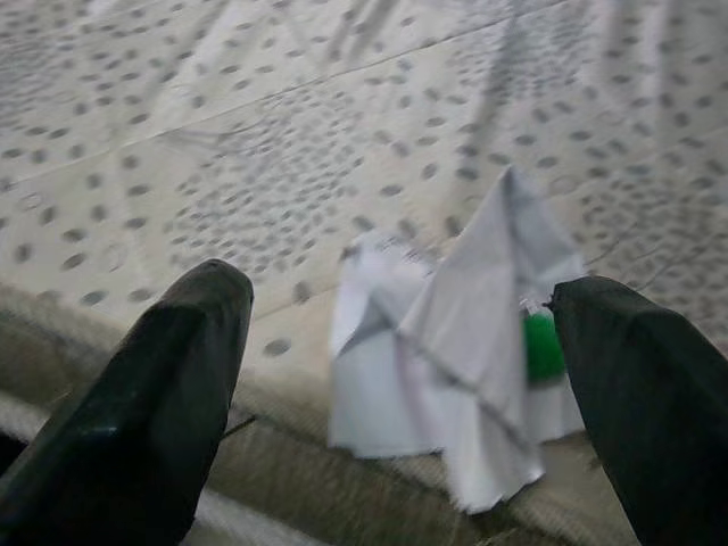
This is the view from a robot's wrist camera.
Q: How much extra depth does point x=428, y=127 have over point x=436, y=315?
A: 4.1 cm.
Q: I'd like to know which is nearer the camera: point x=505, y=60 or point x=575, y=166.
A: Point x=575, y=166.
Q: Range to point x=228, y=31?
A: 23.4 cm.
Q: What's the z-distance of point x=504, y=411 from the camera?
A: 14.0 cm.
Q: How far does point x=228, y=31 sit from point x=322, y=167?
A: 10.4 cm.
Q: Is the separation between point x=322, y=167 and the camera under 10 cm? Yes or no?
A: No.
